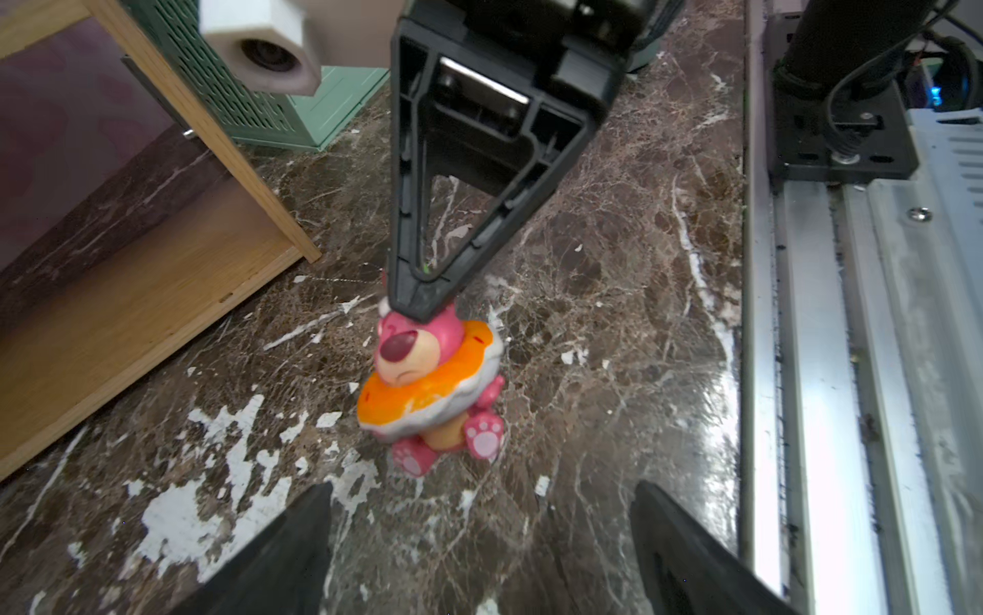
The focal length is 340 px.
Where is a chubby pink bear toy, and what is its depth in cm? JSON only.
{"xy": [431, 389], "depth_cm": 10.5}
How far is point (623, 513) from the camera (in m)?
0.155
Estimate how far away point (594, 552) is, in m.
0.150
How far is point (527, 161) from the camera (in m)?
0.112
